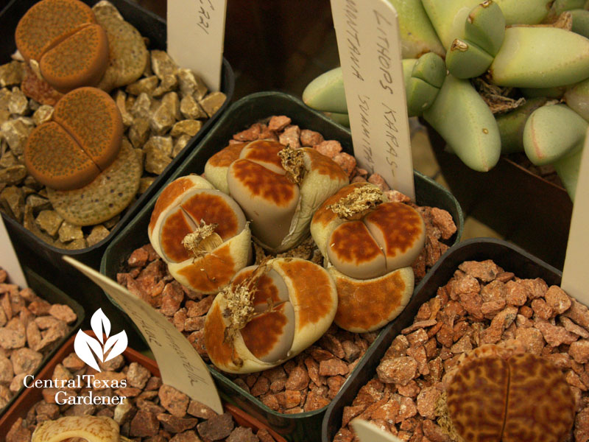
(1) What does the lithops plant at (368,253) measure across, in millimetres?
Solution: 25 mm
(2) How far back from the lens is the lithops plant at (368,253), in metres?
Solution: 0.234 m
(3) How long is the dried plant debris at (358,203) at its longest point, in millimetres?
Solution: 13 mm
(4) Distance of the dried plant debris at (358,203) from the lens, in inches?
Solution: 9.2 in
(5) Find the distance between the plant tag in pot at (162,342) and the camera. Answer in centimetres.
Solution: 23.1 cm
